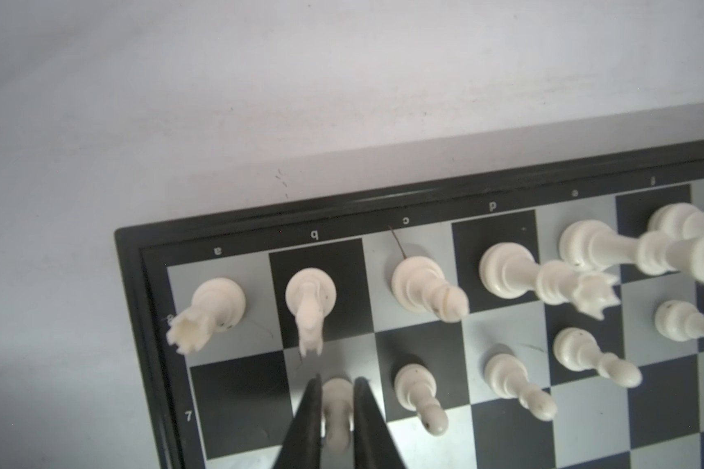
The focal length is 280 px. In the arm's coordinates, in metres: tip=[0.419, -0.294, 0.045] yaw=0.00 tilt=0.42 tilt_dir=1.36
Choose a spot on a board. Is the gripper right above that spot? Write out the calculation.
Board: at (238, 408)
Going straight down, the gripper lands at: (336, 398)
Offset right in the picture ≈ -0.036 m
Offset up in the picture ≈ -0.011 m
Picture right, in the arm's axes = (cos(yaw), sin(yaw)) = (cos(0.00), sin(0.00)) = (1.000, 0.000)
Picture up, in the arm's axes = (-sin(yaw), cos(yaw)) = (0.000, 1.000)
Move = offset right × picture right + offset up × picture up = -0.036 × (1.000, 0.000) + (-0.011) × (0.000, 1.000) = (-0.036, -0.011) m
Target = tip + move = (0.419, -0.294) + (-0.036, -0.011) = (0.383, -0.305) m
Length of the move = √((-0.036)² + (-0.011)²) = 0.038 m
Lined up (within 0.02 m)? 0.038 ≥ 0.02, so no
